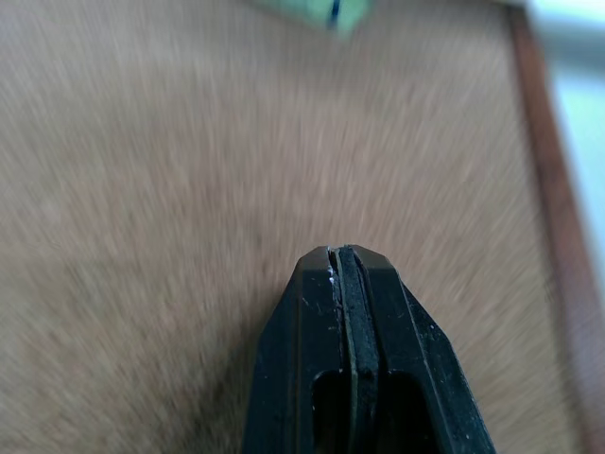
[request] If you stretched a string from point <531, 381> straight to point <480, 254>, how long would it be (inches)?
[reply] Approx. 1.8 inches
[request] Let me know the depth of point <487, 73>. I need it in inches.
[reply] Approx. 8.1 inches
[request] How far apart are point <171, 217> and point <487, 73> in real space, point to point (inches)?
[reply] Approx. 7.3 inches
[request] I need to know: is point <215, 418> nearer the camera than point <171, 217> is?
[reply] Yes
[request] Which is further off, point <480, 254> or point <192, 310>?
[reply] Point <480, 254>
[request] Tell me the distance from the viewpoint to point <531, 381>. I need it in inches.
[reply] Approx. 4.3 inches
[request] Point <223, 393> is how far from the camera (inches)?
[reply] Approx. 3.7 inches
